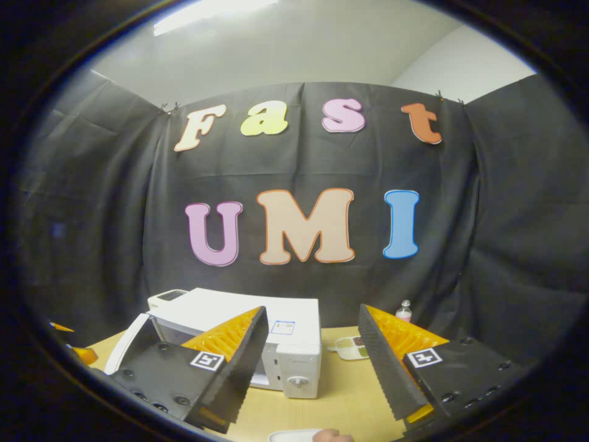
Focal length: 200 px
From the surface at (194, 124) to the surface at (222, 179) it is 418 mm.
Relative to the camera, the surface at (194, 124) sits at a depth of 792 mm.
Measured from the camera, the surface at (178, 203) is 746 mm away.
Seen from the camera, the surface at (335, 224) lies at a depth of 740 mm.
